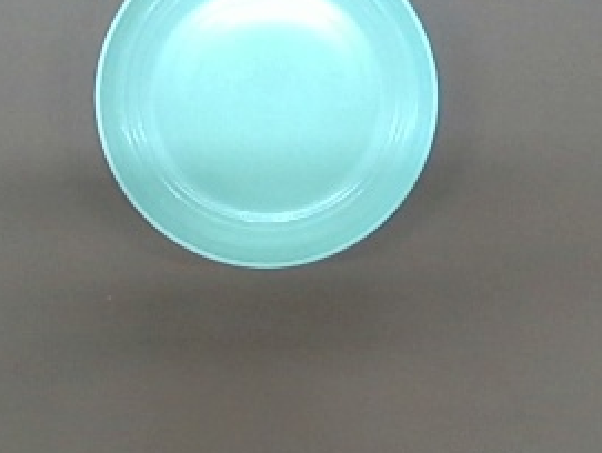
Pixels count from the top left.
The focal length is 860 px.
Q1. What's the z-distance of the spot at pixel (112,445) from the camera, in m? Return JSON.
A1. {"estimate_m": 0.565}

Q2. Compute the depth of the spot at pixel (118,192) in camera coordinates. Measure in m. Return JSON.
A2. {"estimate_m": 0.526}

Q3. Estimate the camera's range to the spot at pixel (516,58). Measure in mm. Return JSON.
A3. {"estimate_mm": 518}

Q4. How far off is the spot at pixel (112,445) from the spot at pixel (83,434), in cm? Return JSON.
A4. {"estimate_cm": 2.0}

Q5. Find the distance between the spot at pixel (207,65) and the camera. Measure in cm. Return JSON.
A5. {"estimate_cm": 50.3}

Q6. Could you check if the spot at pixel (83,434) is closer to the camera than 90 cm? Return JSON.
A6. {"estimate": true}

